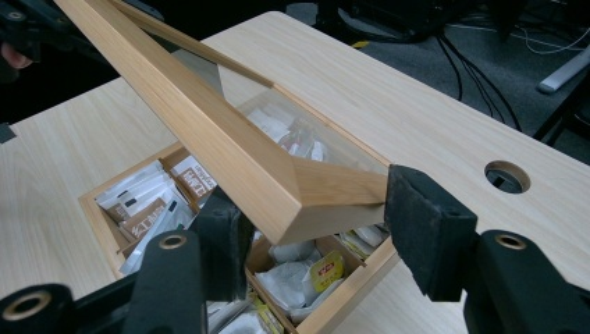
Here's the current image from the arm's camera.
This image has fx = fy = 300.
Operator: Point <89, 263> — depth, in centimeters? Number only.
Robot: 31.8
Operator: What depth would a depth sensor at the camera report for point <213, 160>, in centimeters? Number only.
Robot: 8.3
Operator: Let me know the depth of point <263, 178>. Measure in centimeters. Number only.
Robot: 7.3
Operator: How far away does point <226, 226> sit from the point where this was shot, in centimeters? Number only.
Robot: 7.2
Operator: distance from camera to point <173, 253>, in centimeters? Number only.
Robot: 6.3
